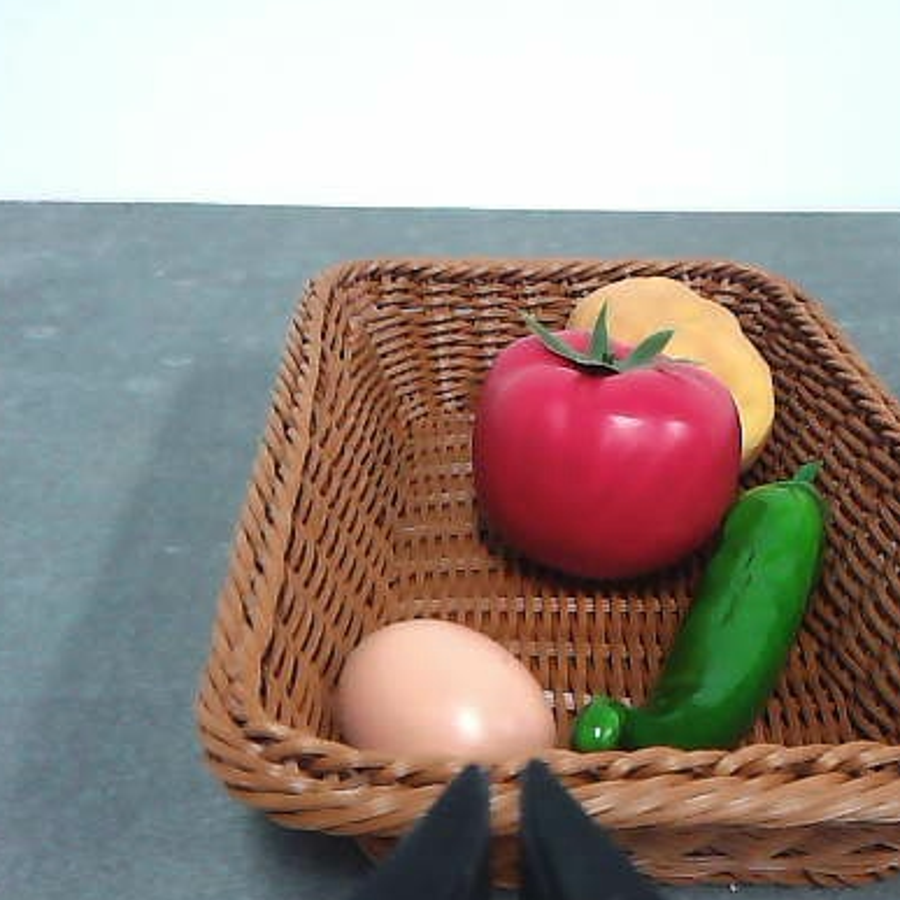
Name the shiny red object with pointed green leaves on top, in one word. tomato
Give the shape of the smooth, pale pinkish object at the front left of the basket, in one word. oval
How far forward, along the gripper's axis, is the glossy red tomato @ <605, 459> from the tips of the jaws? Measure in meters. around 0.190 metres
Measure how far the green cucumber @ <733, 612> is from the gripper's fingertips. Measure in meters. around 0.177 metres
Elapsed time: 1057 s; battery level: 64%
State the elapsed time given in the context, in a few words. 1057 s
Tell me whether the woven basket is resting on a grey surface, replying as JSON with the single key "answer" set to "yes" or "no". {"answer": "yes"}
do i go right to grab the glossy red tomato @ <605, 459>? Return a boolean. true
